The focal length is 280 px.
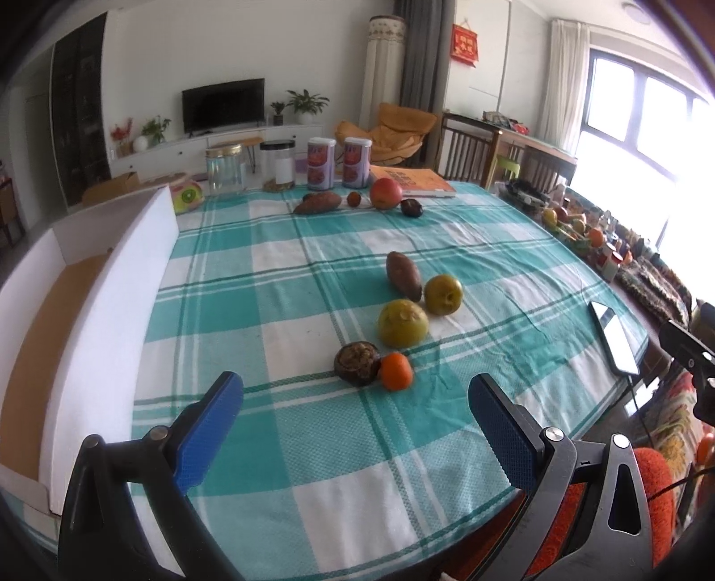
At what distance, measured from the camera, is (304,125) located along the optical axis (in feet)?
7.846

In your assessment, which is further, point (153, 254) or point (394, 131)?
point (394, 131)

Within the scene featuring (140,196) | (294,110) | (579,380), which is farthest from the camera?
(294,110)

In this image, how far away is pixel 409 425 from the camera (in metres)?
0.217

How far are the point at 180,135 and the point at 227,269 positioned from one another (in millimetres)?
2862

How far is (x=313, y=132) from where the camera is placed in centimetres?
246.5

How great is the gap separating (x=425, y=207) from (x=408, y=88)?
244.6cm

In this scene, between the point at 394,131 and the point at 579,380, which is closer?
the point at 579,380

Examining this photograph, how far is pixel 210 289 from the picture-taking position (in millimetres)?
329

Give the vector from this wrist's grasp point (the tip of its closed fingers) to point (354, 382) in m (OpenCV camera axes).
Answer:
(0.001, 0.044, 0.110)

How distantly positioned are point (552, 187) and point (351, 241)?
3.187 m

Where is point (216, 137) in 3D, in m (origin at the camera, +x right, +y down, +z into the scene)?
(-1.343, -1.552, 2.148)

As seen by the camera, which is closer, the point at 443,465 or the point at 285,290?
the point at 443,465

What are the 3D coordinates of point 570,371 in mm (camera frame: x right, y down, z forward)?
(279, 97, 263)

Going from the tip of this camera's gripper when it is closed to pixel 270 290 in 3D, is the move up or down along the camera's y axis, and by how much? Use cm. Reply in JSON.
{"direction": "up", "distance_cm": 4.2}

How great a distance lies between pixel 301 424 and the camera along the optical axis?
0.694 feet

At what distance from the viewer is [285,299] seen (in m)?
0.324

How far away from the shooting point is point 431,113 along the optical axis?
2.112m

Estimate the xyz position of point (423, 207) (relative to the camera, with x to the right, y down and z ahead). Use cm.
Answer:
(15.5, -19.6, 58.0)

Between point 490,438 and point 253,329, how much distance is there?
259 mm

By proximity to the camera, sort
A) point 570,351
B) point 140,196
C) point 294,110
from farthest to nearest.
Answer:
point 294,110
point 140,196
point 570,351

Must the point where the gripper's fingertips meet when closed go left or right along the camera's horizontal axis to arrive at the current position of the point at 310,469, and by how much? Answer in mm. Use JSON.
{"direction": "left", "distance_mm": 33}

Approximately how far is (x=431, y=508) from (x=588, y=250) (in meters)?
0.872

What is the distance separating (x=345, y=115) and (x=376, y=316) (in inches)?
118.07

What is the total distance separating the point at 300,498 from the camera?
0.163 m

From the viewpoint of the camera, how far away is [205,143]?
2.135m

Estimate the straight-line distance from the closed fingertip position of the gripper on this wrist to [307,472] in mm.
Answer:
118
